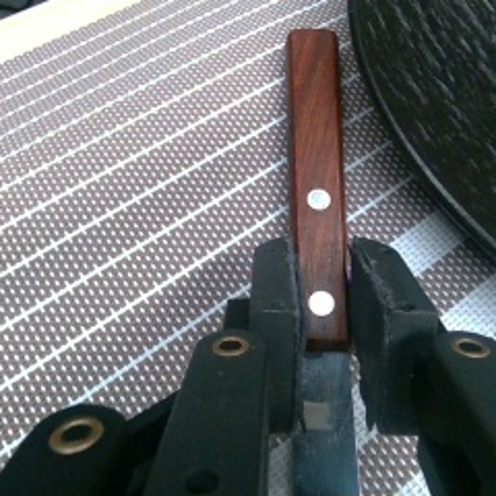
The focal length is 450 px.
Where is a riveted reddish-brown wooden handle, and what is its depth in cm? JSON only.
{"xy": [311, 44], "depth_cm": 12.6}
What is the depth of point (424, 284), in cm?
11.6
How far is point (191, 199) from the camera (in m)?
0.12
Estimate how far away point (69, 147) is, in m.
0.13
